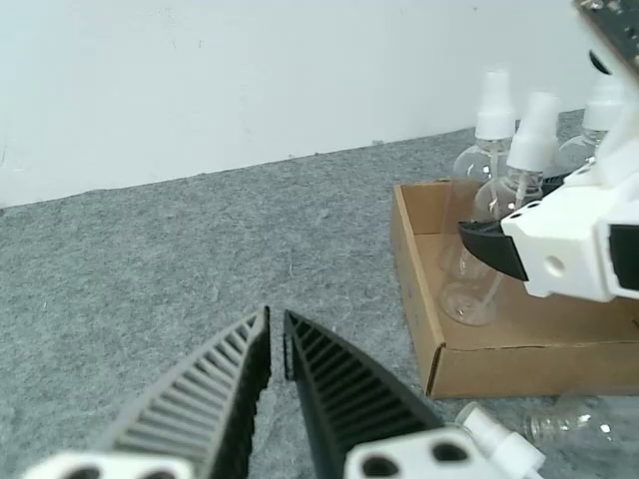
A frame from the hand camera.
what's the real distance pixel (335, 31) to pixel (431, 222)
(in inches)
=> Estimated: 8.1 in.
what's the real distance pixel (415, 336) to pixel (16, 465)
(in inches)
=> Estimated: 9.3 in.
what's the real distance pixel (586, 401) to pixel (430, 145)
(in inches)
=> Estimated: 11.2 in.
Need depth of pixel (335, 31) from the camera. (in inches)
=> 16.5 in.
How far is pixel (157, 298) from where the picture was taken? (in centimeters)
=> It's about 32.6 cm away.
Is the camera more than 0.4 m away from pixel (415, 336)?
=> no
